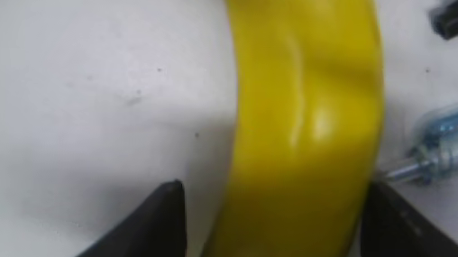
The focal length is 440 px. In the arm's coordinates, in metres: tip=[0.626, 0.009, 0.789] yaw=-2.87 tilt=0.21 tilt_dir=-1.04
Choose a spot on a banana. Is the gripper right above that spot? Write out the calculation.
Banana: at (300, 75)
Where the gripper would land: (273, 224)
Gap right in the picture ≈ 0.005 m
Gap up in the picture ≈ 0.042 m
Picture right, in the arm's axes = (cos(yaw), sin(yaw)) = (cos(-2.87), sin(-2.87)) = (-0.963, -0.268)
Picture up, in the arm's axes = (-sin(yaw), cos(yaw)) = (0.268, -0.963)
Move = gap right × picture right + gap up × picture up = 0.005 × (-0.963, -0.268) + 0.042 × (0.268, -0.963) = (0.006, -0.042) m
Goal = tip + move = (0.626, 0.009) + (0.006, -0.042) = (0.632, -0.033) m
Length of the move = √(0.006² + (-0.042)²) = 0.042 m
Lined up (within 0.02 m)? 0.042 ≥ 0.02, so no
